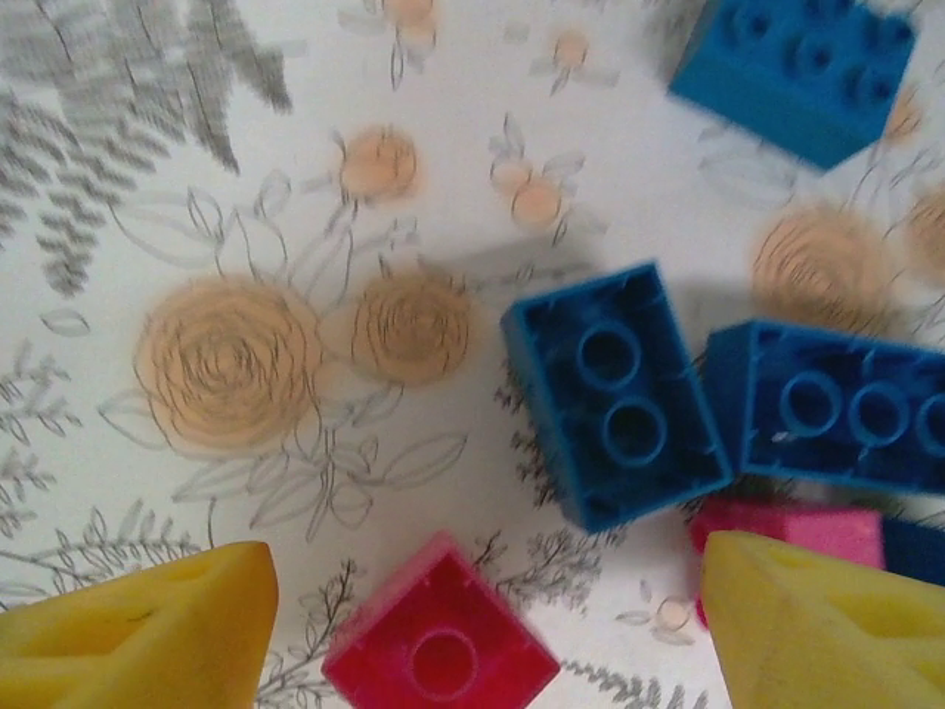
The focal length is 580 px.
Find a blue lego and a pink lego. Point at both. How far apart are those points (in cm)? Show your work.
Blue lego: pixel (613, 392), depth ≈ 11.7 cm
Pink lego: pixel (440, 650), depth ≈ 10.7 cm
Gap in the image plane ≈ 5.9 cm
Depth gap = 11.7 - 10.7 = 1.0 cm
Straight-line distance = √(gap in the image plane² + depth gap²) = √(5.9² + 1.0²) = 6.0 cm
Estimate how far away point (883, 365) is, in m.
0.127
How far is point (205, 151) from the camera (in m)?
0.133
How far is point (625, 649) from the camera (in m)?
0.131
